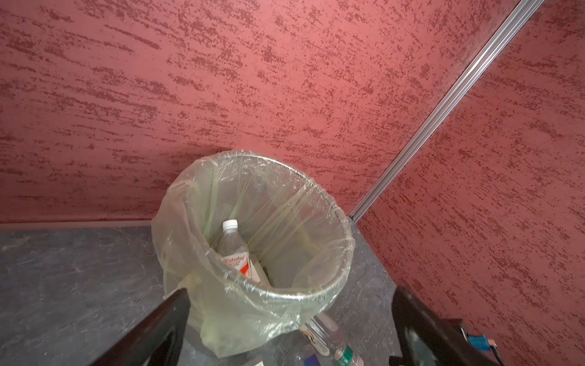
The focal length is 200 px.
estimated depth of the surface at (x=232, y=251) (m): 0.425
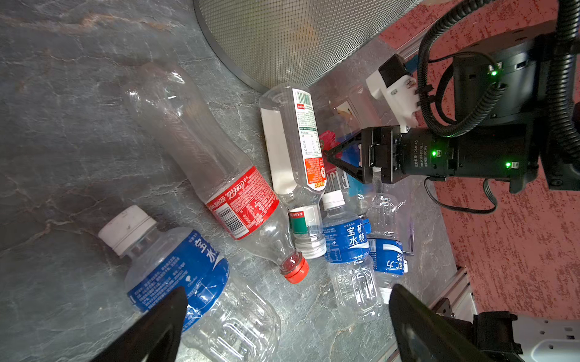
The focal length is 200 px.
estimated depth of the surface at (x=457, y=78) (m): 0.189
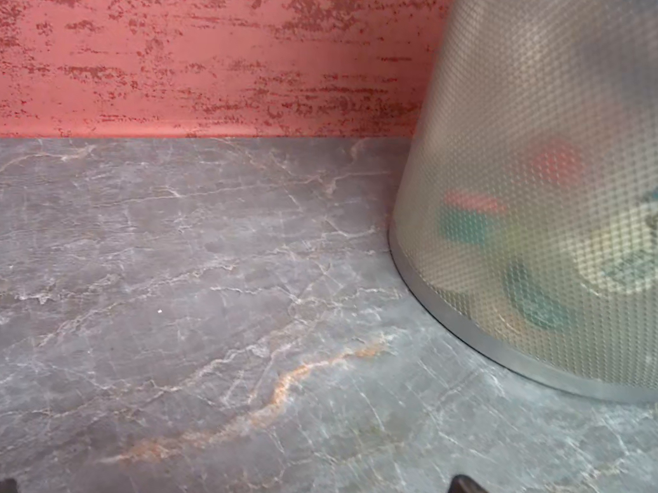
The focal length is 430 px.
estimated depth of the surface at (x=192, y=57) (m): 0.403
